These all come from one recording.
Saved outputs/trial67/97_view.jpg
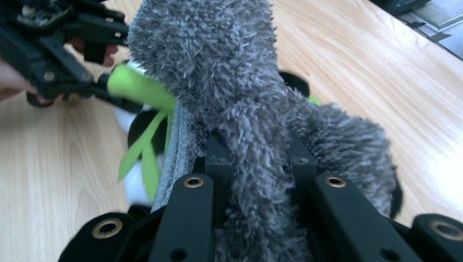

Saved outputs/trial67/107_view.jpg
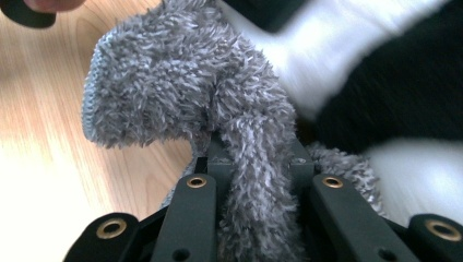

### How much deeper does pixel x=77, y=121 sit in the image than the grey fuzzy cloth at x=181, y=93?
6.4 cm

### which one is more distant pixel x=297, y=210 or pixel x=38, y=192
pixel x=38, y=192

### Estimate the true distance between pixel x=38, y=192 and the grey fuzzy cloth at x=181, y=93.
11.4 cm

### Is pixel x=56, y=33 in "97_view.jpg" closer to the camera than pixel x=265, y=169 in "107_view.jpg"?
no

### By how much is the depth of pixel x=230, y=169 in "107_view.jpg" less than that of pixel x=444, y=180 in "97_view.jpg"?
14.7 cm

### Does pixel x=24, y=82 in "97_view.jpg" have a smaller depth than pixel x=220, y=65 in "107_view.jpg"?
no

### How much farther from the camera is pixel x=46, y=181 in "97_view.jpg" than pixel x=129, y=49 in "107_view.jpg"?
14.2 cm

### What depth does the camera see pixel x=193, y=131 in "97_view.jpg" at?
10.1 cm

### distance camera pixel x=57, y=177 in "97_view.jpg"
23.5 cm

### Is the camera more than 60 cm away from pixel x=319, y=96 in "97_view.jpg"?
no

